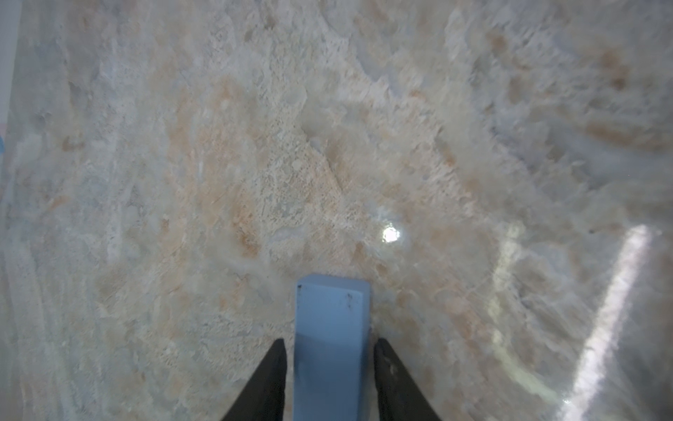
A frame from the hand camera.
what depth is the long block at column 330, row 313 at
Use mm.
89 mm or so.

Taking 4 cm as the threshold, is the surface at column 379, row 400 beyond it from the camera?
yes

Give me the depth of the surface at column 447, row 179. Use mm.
91 mm or so.

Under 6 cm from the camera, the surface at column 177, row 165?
no

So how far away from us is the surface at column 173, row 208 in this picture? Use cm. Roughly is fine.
I'd say 14 cm.

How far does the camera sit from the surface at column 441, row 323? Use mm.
91 mm.

